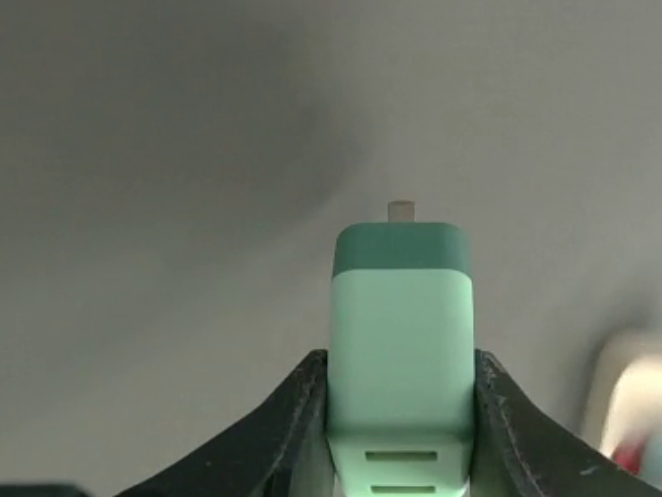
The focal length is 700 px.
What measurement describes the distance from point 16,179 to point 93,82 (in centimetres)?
2.4

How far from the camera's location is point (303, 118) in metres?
0.168

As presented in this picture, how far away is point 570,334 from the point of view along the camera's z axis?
274mm

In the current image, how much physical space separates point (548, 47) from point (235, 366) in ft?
0.419

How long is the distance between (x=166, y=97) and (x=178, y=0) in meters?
0.019

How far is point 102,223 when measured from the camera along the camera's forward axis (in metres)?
0.153

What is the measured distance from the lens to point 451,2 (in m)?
0.177

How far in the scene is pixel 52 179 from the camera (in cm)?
14.4

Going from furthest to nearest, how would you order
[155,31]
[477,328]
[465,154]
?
[477,328]
[465,154]
[155,31]

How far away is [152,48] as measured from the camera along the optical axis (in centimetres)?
14.4

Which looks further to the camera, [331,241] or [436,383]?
[331,241]

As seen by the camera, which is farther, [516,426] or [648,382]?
[648,382]

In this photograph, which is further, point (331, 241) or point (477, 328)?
point (477, 328)

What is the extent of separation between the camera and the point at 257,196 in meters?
0.170

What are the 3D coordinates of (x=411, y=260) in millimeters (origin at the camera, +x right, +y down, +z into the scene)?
(15, 2, 126)

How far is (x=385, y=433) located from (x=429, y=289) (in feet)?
0.087

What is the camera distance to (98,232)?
15.3 cm

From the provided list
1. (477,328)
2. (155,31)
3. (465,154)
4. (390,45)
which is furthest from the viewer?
(477,328)

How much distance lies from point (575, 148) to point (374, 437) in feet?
0.495

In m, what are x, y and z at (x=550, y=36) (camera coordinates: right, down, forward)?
(0.064, -0.062, 0.200)

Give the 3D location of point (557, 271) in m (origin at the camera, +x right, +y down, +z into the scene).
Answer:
(0.084, 0.008, 0.251)

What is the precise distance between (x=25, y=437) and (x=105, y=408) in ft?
0.059

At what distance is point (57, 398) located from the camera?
0.539 ft
